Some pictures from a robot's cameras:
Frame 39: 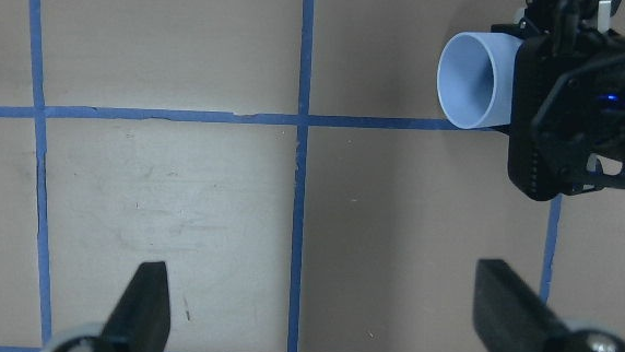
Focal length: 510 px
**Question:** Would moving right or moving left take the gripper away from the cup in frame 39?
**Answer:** left

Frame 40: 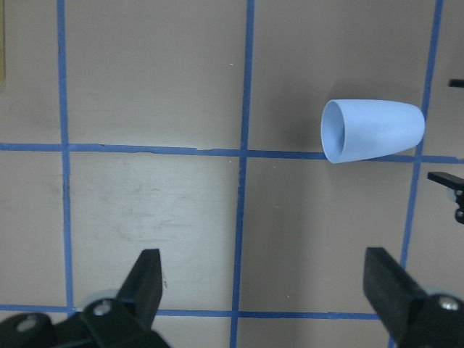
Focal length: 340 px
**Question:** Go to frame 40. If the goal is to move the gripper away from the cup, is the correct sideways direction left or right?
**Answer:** left

